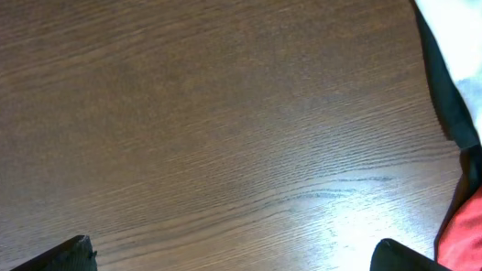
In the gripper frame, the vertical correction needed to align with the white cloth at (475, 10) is 2.8 inches up.
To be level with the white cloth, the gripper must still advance 6.9 inches.
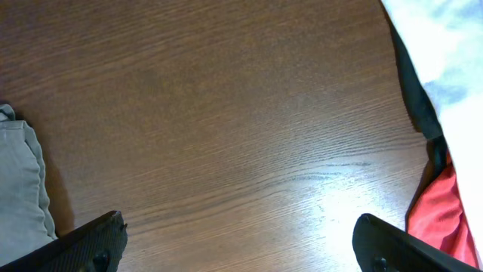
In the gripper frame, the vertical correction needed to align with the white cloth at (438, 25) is 2.8 inches up.
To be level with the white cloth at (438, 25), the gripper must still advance 6.9 inches.
